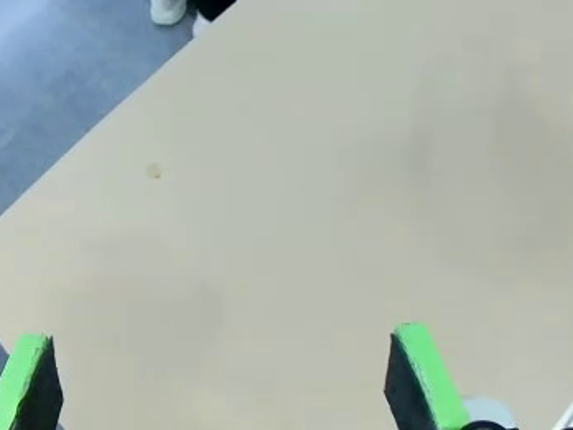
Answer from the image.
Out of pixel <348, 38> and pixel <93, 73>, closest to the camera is pixel <348, 38>.
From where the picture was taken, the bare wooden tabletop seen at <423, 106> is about 26.0 inches away.
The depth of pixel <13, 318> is 24.0 inches.
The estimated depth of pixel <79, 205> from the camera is 25.7 inches.
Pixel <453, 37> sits 27.1 inches from the camera.
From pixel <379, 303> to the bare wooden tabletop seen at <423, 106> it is 9.1 inches.
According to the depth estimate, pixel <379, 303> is 23.1 inches from the camera.
